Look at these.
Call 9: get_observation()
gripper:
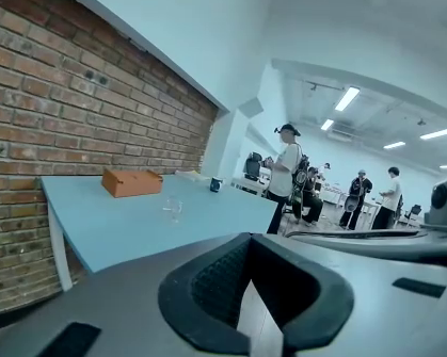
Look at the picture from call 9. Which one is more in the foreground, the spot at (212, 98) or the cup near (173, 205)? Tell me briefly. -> That's the cup near (173, 205).
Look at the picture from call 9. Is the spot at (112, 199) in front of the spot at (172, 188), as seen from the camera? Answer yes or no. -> yes
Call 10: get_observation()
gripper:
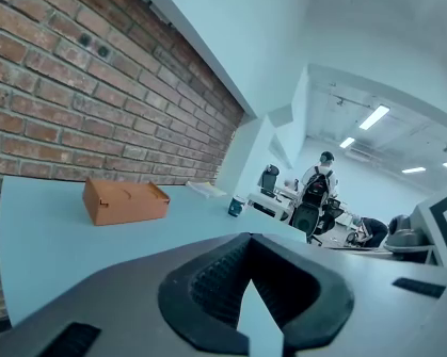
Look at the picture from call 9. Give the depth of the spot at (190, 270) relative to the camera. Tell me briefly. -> Its depth is about 71 millimeters.
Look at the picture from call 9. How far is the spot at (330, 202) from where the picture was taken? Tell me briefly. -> 4730 millimeters, roughly.
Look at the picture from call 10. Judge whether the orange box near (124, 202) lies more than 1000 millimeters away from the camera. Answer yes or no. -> no
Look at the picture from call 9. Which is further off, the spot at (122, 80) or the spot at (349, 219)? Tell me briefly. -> It's the spot at (349, 219).
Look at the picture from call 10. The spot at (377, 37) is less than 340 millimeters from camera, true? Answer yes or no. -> no
